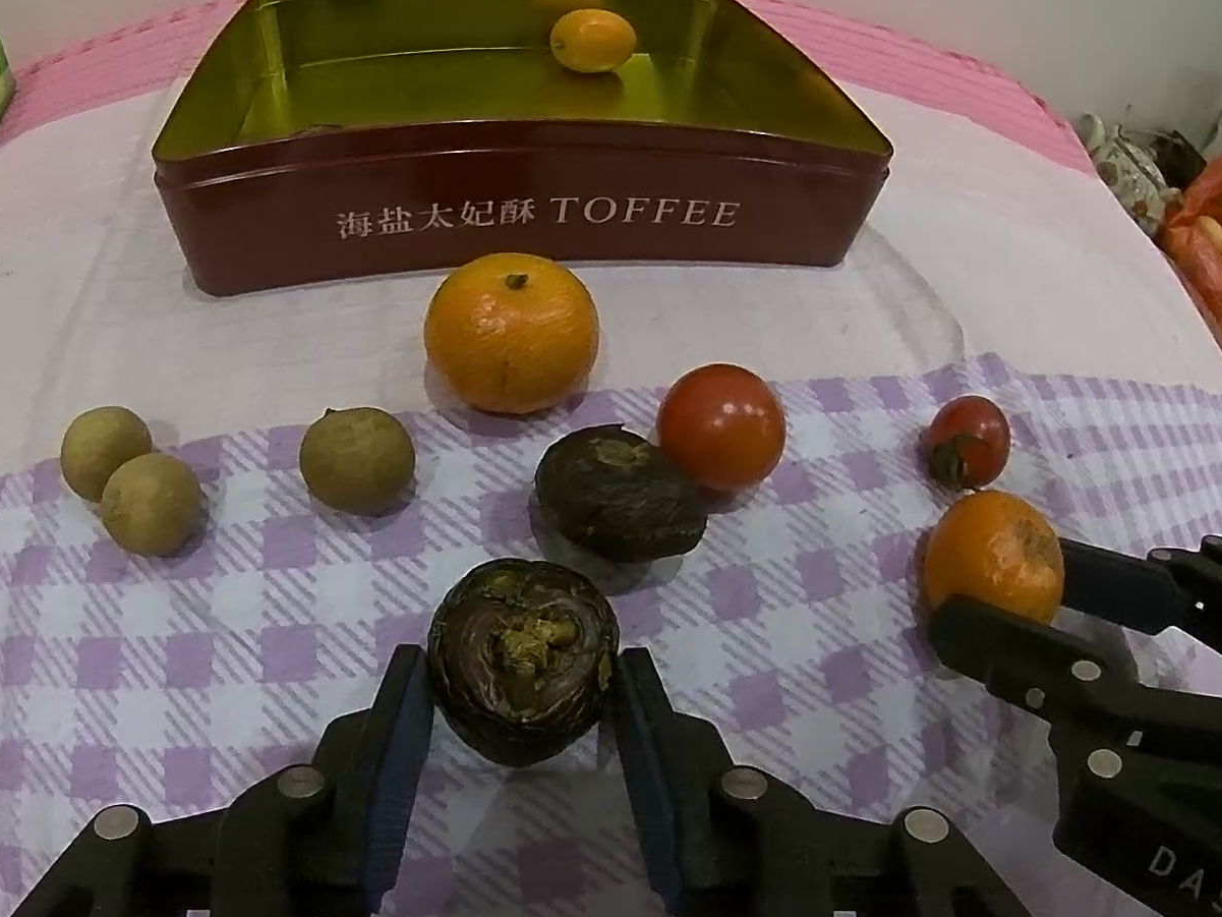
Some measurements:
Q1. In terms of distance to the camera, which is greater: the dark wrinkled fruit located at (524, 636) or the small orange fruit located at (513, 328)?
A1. the small orange fruit

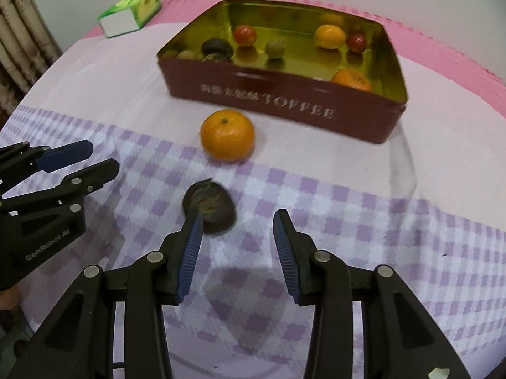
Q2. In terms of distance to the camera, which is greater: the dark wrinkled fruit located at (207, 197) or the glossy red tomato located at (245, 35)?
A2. the glossy red tomato

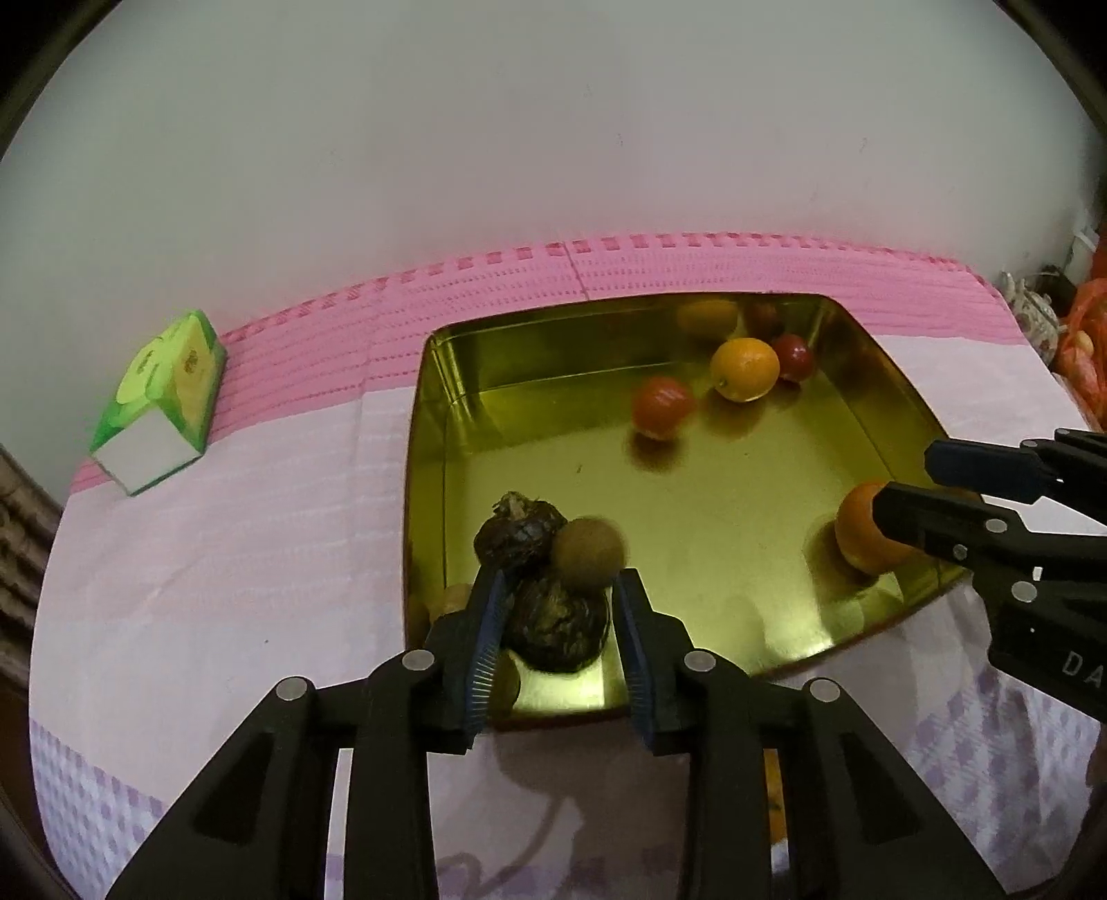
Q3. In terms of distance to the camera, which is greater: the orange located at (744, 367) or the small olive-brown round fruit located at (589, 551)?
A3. the orange

